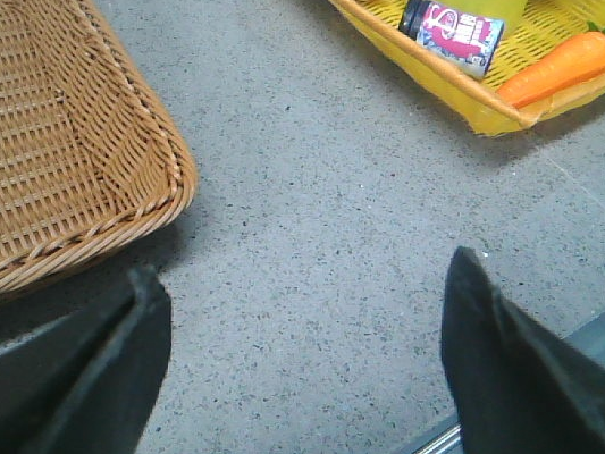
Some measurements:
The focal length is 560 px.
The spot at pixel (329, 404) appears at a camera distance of twenty-nine centimetres.
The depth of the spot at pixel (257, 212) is thirty-six centimetres.
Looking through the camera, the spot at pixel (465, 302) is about eleven centimetres away.
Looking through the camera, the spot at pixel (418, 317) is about thirty-three centimetres away.
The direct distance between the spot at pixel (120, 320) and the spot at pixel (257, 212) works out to twenty-seven centimetres.
